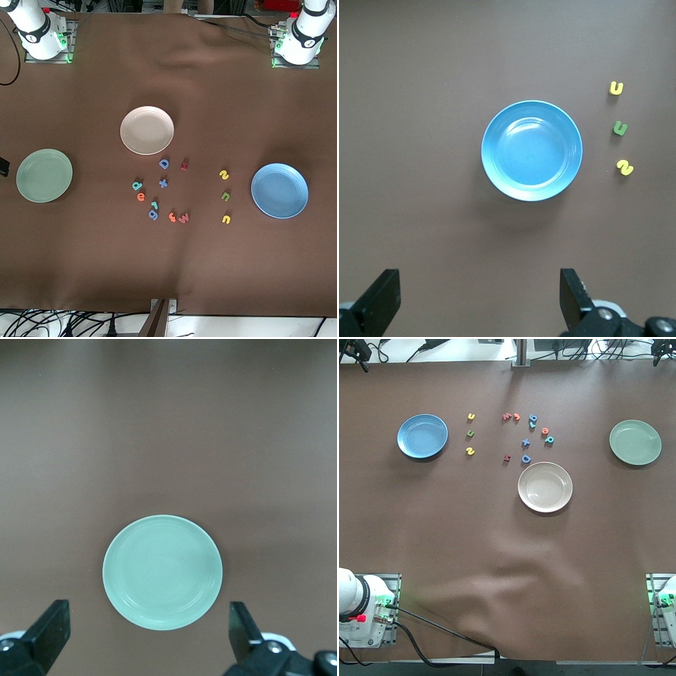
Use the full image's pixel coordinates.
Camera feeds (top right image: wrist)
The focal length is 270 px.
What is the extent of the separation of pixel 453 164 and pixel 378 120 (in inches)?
6.97

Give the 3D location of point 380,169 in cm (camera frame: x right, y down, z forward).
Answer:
(-26.6, 0.1, 55.6)

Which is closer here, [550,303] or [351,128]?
[351,128]

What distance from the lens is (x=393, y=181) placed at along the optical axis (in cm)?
55.9

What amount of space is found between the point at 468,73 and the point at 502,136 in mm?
143

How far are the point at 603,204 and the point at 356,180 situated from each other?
1.706 feet

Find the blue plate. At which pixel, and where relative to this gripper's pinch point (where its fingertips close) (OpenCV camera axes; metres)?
(532, 150), offset (0.066, -0.100, 0.389)

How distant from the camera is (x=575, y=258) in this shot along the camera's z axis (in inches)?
22.87

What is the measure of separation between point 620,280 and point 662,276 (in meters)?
0.089

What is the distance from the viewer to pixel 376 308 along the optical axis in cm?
11.9

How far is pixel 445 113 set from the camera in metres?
0.548

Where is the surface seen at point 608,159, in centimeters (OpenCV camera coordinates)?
(20.6, -1.8, 56.3)

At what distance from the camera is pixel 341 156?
55.2 centimetres

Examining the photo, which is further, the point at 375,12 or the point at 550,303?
the point at 550,303

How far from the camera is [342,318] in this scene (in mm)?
100

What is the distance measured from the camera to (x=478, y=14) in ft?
1.743

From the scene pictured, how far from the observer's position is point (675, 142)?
56.2cm
